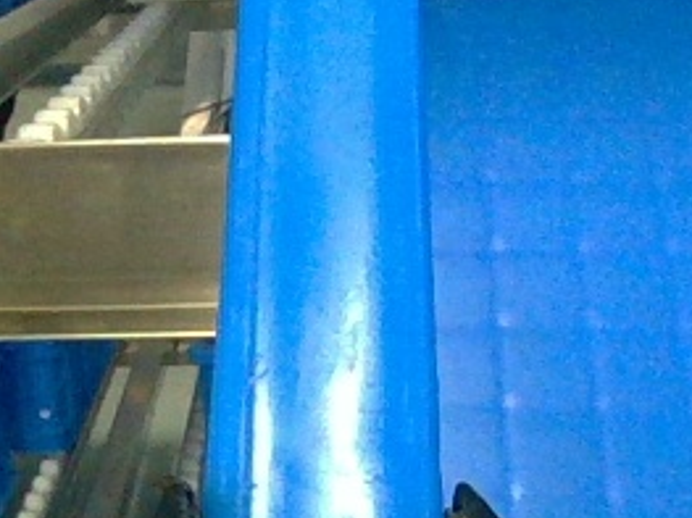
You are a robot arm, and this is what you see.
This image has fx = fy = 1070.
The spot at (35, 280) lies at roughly 0.482 m from the camera.
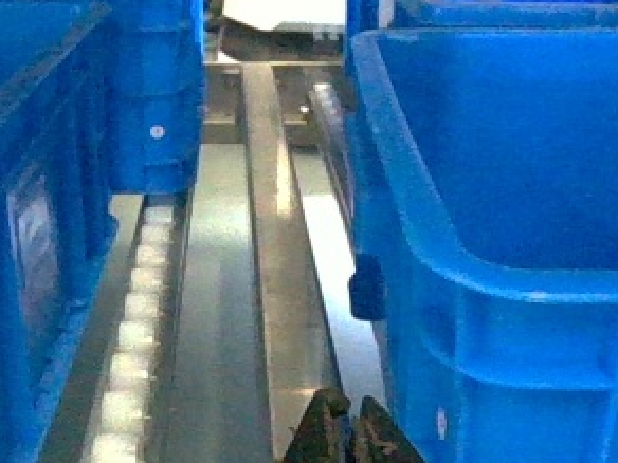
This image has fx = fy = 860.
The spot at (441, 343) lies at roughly 0.227 m from the camera.
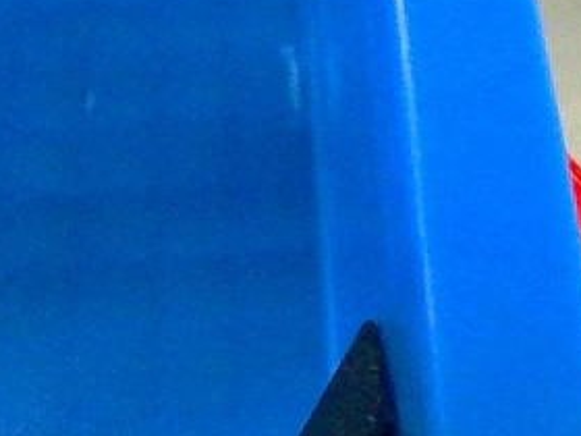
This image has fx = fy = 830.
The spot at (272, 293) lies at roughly 0.236 m from the camera.
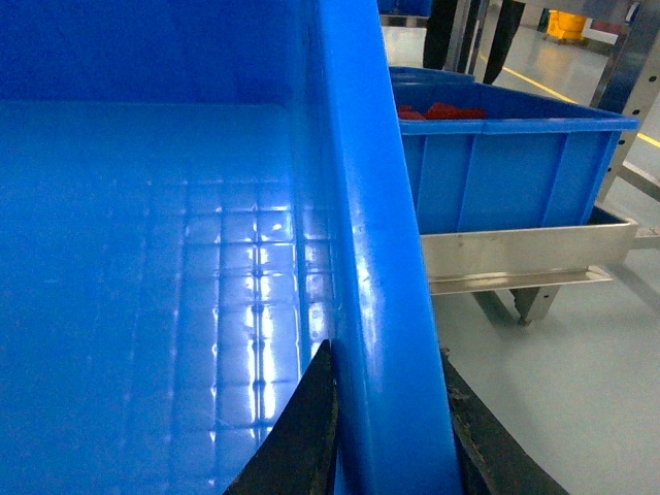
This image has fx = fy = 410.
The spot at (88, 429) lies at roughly 0.199 m from the camera.
